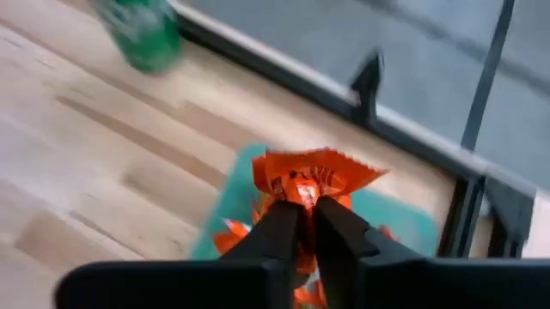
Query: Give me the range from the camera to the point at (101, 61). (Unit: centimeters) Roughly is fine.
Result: 32 cm
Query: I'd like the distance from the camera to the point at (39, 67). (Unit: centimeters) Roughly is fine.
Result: 31 cm
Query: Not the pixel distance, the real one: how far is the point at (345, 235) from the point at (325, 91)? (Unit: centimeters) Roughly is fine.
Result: 28 cm
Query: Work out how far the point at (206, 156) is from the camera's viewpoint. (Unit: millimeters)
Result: 302 mm
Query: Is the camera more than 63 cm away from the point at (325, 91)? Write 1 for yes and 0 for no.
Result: 0
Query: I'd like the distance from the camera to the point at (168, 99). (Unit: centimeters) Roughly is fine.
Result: 32 cm
